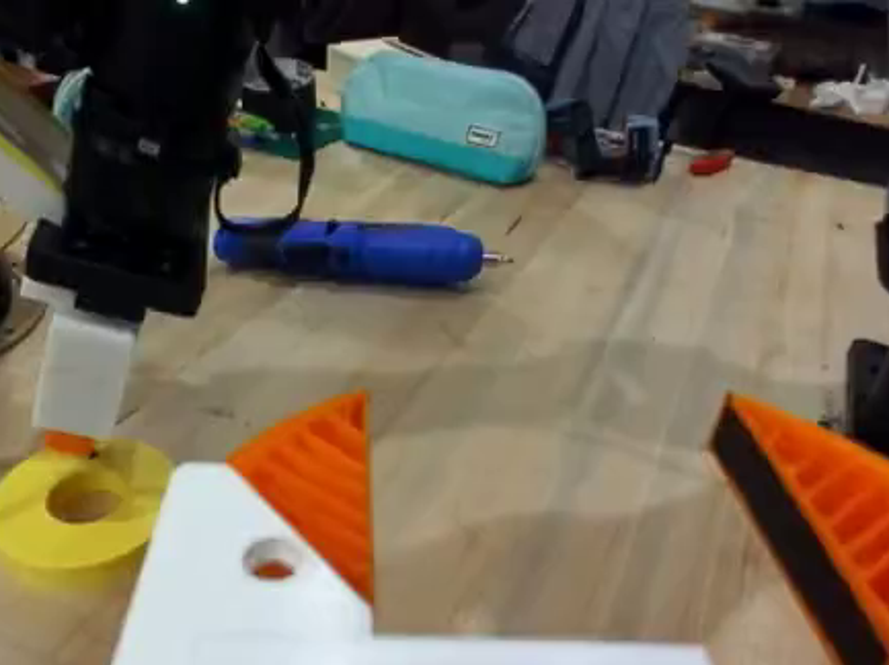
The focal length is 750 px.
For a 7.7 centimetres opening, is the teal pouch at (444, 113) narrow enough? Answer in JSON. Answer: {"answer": false}
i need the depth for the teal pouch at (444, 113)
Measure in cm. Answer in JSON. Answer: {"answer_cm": 76.1}
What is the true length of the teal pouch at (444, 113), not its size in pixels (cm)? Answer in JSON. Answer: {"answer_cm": 22.4}
